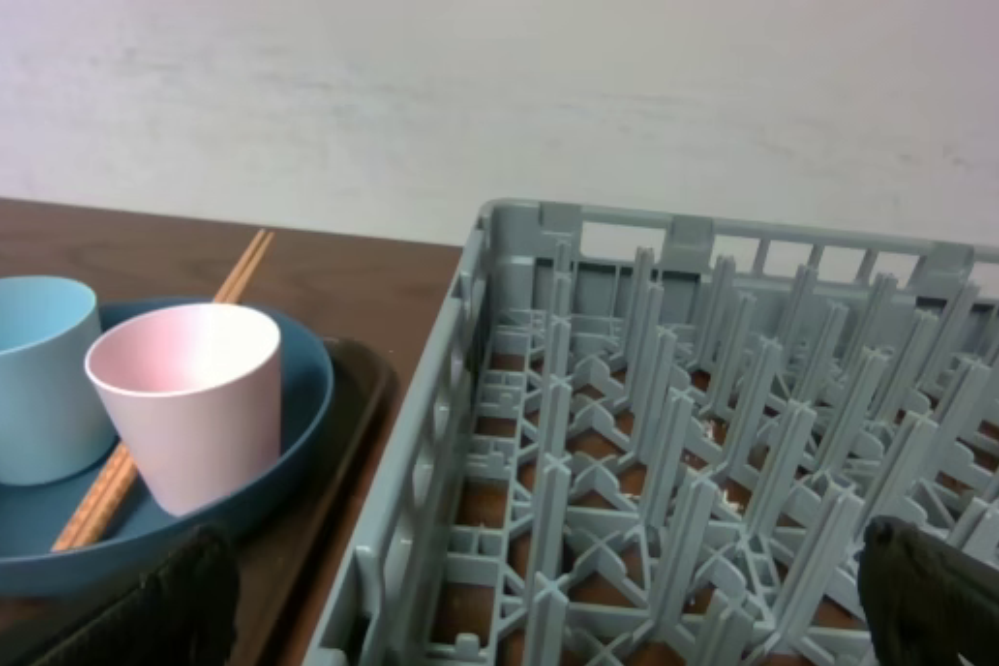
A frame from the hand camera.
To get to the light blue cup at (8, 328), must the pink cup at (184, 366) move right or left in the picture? left
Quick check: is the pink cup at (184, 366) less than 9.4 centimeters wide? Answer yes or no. yes
